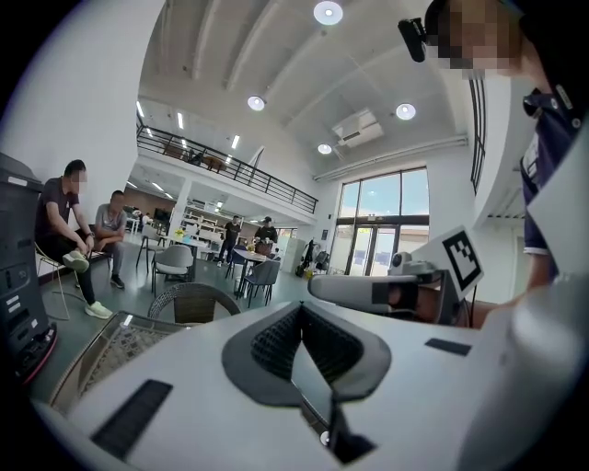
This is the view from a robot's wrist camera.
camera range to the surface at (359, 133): 338.5 cm
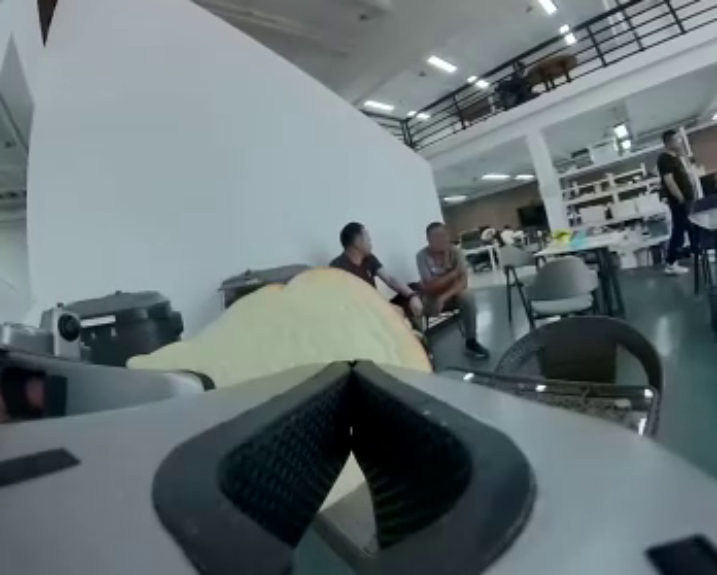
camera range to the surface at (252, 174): 208.9 cm
